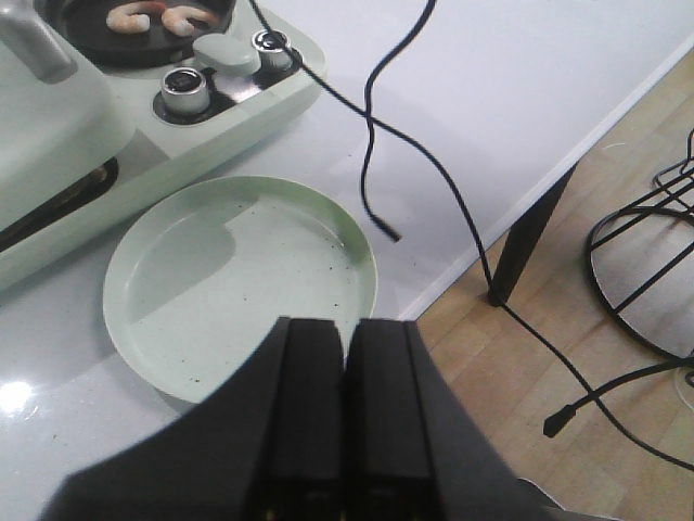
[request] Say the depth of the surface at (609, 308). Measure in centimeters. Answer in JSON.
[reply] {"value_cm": 130.9}
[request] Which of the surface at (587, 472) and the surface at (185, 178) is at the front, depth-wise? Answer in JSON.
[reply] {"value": "surface at (185, 178)"}
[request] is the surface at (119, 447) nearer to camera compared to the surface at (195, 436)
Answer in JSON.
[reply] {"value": false}
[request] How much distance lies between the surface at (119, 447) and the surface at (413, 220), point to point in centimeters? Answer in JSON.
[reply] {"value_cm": 26.3}
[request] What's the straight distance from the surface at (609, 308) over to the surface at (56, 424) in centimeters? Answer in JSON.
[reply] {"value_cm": 128.1}
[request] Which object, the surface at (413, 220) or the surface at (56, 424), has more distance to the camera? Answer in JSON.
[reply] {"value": "surface at (413, 220)"}
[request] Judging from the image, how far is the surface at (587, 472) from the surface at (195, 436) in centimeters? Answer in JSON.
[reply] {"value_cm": 123.3}
